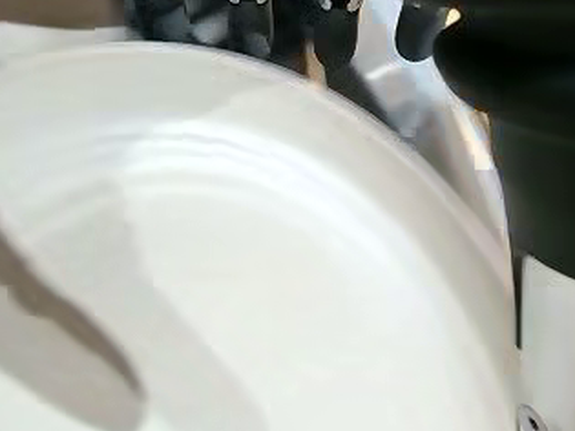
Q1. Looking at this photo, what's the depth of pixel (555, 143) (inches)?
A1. 2.4

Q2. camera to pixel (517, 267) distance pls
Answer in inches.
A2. 3.1

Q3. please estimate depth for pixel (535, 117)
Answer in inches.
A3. 2.4

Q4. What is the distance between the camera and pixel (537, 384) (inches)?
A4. 3.4

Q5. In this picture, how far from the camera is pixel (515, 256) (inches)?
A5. 3.1

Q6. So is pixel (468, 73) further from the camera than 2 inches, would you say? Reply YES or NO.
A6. YES

